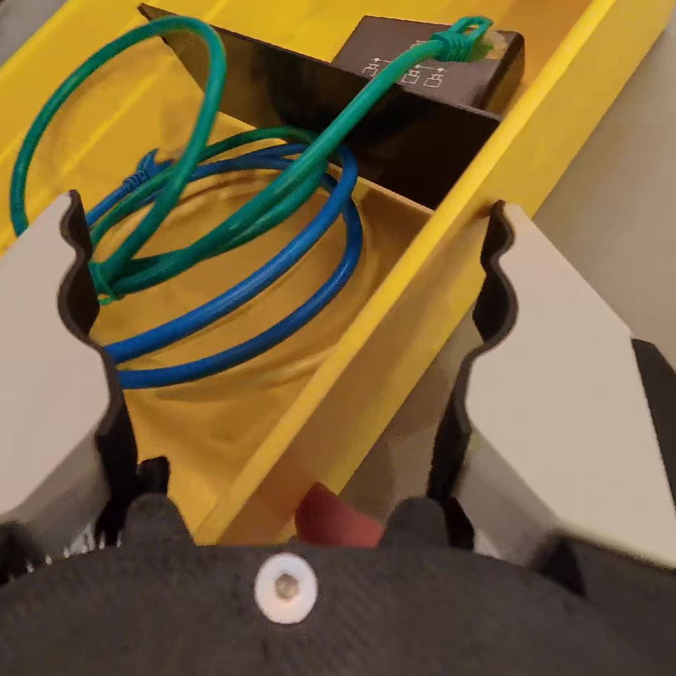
### What distance is the black switch at column 469, row 81 from the camera at?
A) 4.1 in B) 30.4 in C) 8.0 in D) 15.6 in
C

### What is the distance between the camera and the black divider at column 400, row 131?
A) 4.3 in B) 6.9 in C) 11.1 in
B

### I'm wondering how far the black switch at column 469, row 81 is from the spot at column 149, row 226.
A) 5.7 in B) 9.3 in C) 3.5 in
A

### What distance is the spot at column 174, row 408 from the camera at?
A) 8.7 in B) 1.9 in C) 4.0 in
A

### How much larger is the depth of the spot at column 267, row 4 than that of the spot at column 149, row 226?
A) 2.5 in B) 5.9 in C) 9.2 in D) 3.8 in
D

